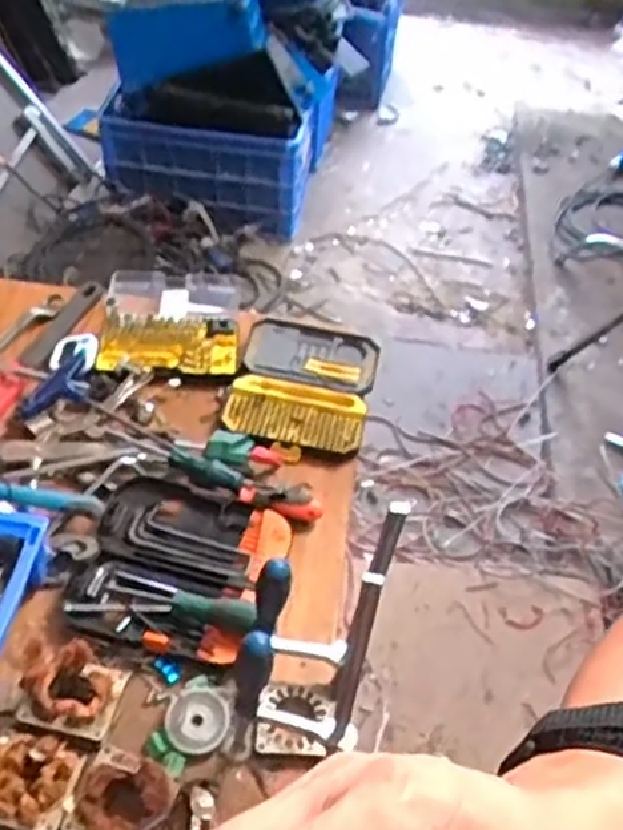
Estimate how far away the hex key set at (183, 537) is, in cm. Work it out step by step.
Endpoints: (106, 506), (285, 557)
Real size ≈ 21.1 cm
Apparent size = √((285 − 106)² + (557 − 506)²) = 186 px
Focal length ≈ 870 px
Distance = focal length × real size ÷ apparent size = 870 × 21.1 ÷ 186 = 98.7 cm
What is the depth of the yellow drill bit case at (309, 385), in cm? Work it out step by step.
Endpoints: (228, 388), (367, 417)
Real size ≈ 19.3 cm
Apparent size = √((367 − 228)² + (417 − 388)²) = 142 px
Distance = focal length × real size ÷ apparent size = 870 × 19.3 ÷ 142 = 118.2 cm
